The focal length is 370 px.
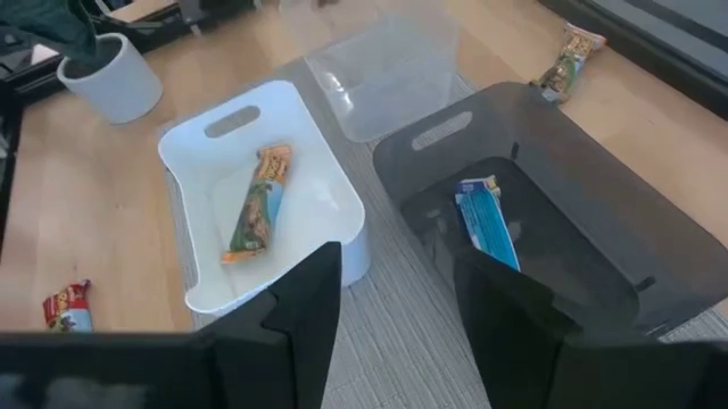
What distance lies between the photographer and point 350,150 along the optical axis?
1.303 feet

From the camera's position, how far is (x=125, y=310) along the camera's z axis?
1.137 feet

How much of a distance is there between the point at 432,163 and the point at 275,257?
0.166 meters

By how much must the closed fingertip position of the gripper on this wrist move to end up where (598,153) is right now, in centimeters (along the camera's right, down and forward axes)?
(14.8, -5.1, 13.9)

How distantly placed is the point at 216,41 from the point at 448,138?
17.20 inches

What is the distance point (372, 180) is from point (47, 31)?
0.391 meters

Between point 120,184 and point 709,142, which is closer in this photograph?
point 709,142

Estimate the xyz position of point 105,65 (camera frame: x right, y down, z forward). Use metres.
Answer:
(-0.330, -0.174, 0.462)

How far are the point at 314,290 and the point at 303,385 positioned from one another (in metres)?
0.017

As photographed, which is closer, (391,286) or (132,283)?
(391,286)

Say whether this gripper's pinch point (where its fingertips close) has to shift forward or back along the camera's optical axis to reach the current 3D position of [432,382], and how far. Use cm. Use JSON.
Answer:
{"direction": "forward", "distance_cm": 15.6}

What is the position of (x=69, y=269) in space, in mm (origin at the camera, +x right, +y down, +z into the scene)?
(-312, 72, 386)

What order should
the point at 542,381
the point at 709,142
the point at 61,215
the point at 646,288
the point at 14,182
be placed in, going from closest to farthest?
1. the point at 542,381
2. the point at 646,288
3. the point at 709,142
4. the point at 61,215
5. the point at 14,182

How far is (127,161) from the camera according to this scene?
0.459 m

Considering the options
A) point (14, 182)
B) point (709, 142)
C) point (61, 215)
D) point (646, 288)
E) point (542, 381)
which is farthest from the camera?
point (14, 182)

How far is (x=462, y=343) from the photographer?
0.902 feet

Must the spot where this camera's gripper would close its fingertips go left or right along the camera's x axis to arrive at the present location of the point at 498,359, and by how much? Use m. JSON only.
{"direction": "right", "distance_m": 0.018}

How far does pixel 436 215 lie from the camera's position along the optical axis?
0.334m

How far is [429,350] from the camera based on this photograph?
0.277 metres

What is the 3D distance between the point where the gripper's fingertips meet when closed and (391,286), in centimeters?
20.7

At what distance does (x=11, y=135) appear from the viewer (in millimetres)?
538

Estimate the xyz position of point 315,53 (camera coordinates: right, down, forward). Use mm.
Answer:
(-67, -201, 497)

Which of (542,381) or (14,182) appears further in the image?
(14,182)

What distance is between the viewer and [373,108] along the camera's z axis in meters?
0.358

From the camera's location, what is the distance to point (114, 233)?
1.314 feet

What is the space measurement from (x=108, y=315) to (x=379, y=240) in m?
0.268

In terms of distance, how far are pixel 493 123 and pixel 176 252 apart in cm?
32.8
